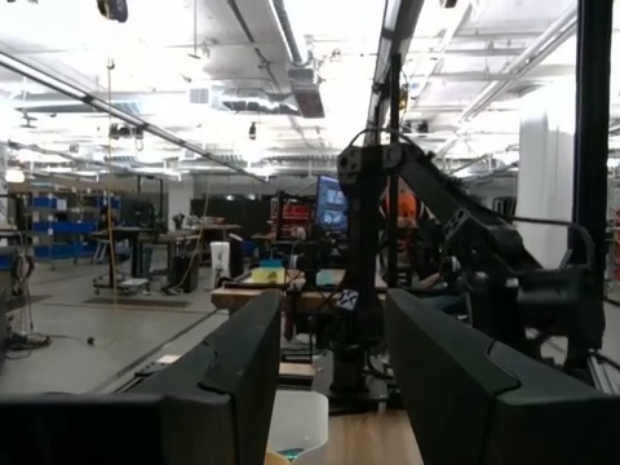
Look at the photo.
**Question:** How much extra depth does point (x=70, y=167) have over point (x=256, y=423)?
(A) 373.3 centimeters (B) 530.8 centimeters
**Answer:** B

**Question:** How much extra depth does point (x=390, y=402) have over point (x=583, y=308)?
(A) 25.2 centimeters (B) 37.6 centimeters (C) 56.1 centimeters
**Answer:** A

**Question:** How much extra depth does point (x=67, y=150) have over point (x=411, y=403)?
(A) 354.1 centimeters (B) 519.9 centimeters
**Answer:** B

